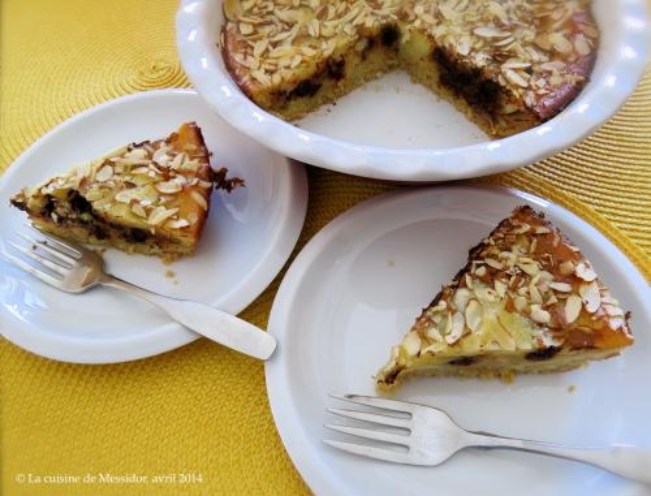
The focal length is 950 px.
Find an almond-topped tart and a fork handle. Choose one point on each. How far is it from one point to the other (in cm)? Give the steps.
Almond-topped tart: pixel (514, 311), depth ≈ 46.0 cm
Fork handle: pixel (207, 320), depth ≈ 47.7 cm
Offset in the image plane ≈ 15.2 cm
Depth offset = 47.7 - 46.0 = 1.7 cm
Straight-line distance = sqrt(offset in the image plane^2 + depth offset^2) = sqrt(15.2^2 + 1.7^2) = 15.3 cm
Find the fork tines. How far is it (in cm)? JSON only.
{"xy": [374, 432], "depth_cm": 44.8}
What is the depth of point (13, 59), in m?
0.628
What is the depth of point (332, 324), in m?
0.486
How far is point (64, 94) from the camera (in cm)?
60.5
